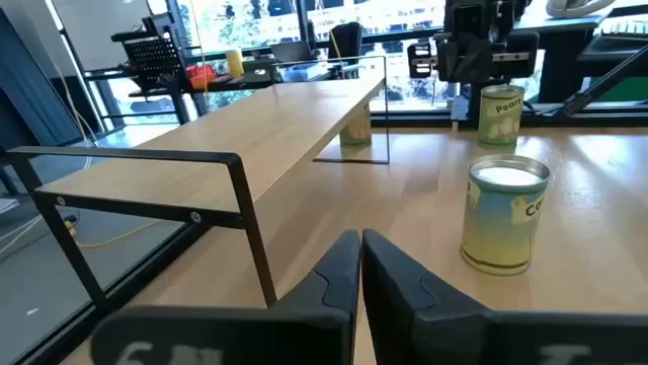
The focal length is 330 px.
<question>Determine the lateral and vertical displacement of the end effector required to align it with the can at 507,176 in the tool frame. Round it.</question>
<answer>right by 15 centimeters / down by 4 centimeters</answer>
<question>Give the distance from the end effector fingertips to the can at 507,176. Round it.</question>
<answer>approximately 24 centimeters</answer>
